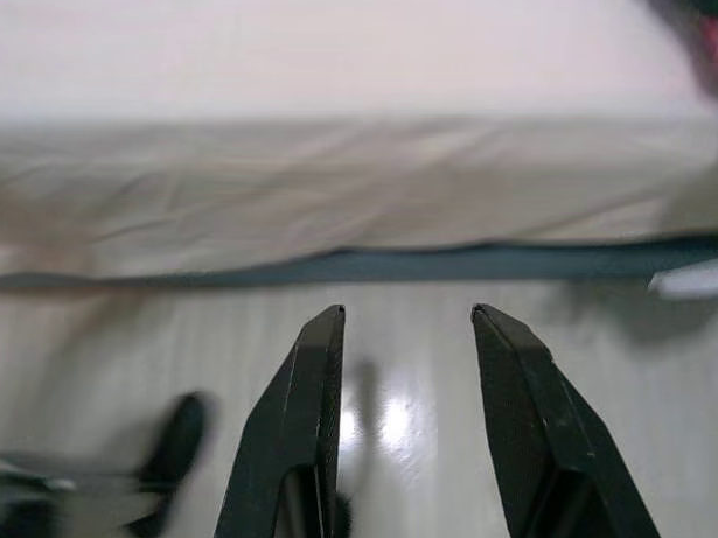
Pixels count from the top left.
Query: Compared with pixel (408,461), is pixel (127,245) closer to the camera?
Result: Yes
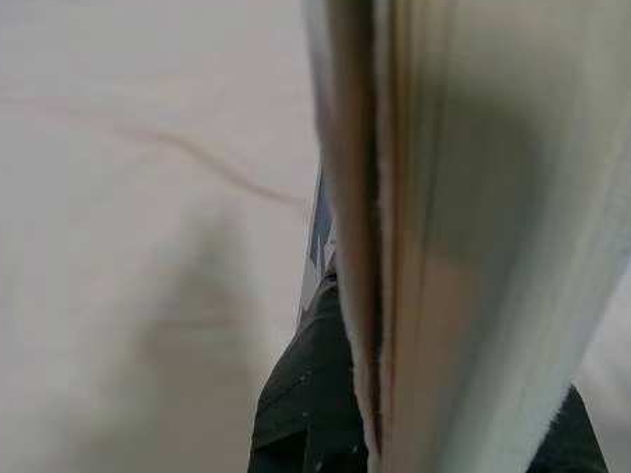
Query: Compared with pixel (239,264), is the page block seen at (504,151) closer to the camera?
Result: Yes
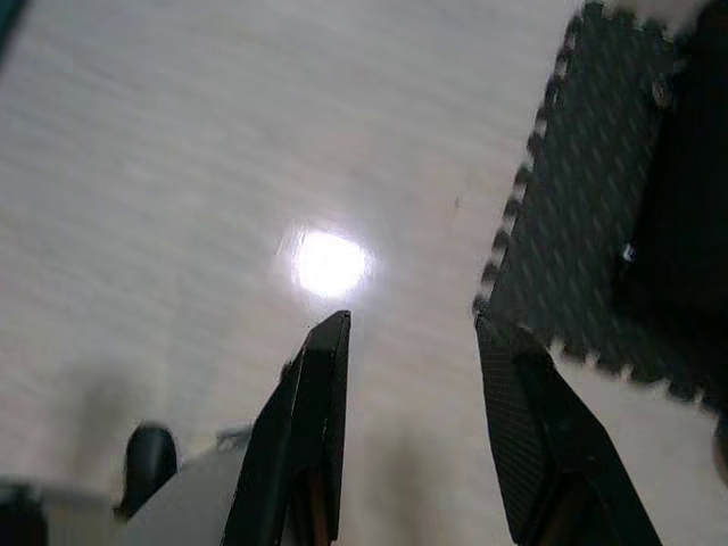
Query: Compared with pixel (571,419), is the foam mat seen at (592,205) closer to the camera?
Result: No
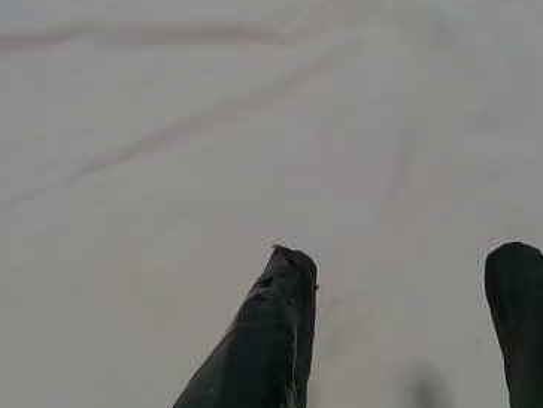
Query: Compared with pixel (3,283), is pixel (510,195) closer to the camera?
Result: Yes
